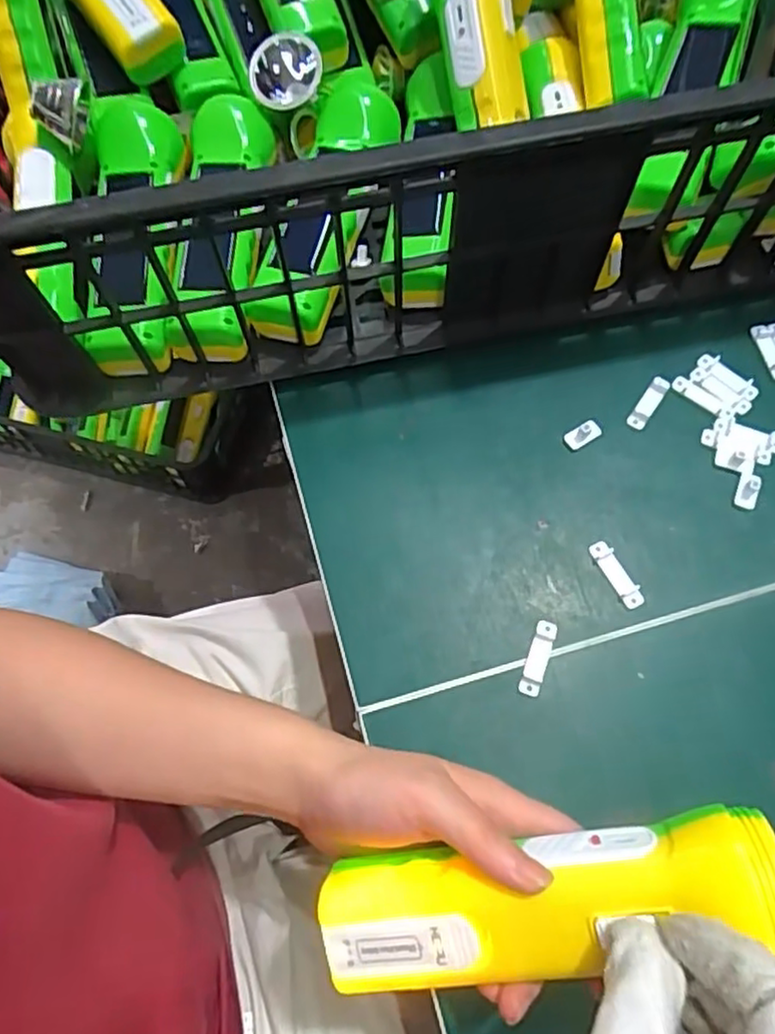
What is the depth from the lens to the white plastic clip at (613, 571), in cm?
34.1
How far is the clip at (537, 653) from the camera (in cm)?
32.6
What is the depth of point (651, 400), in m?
0.38
